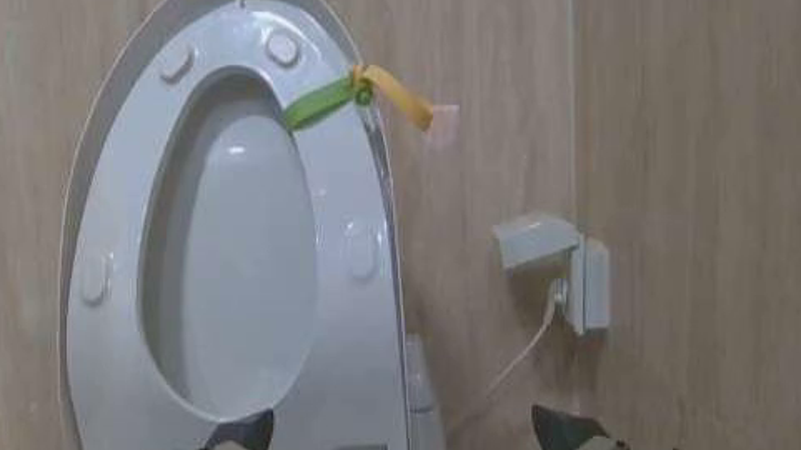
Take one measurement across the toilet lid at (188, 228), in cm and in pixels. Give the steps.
Actual size ≈ 36.7 cm
Opposite edges: (64, 236), (390, 217)
Size in the image = sqrt((390 - 64)^2 + (236 - 217)^2) = 327 px
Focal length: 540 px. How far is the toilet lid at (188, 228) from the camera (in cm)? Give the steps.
Depth = focal length * actual size / size in the image = 540 * 36.7 / 327 = 60.6 cm
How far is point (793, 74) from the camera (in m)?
0.400
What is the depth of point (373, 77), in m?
0.575
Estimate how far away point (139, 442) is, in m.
0.599
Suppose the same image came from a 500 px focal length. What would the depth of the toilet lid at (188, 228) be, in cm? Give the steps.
Depth = focal length * actual size / size in the image = 500 * 36.7 / 327 = 56.1 cm
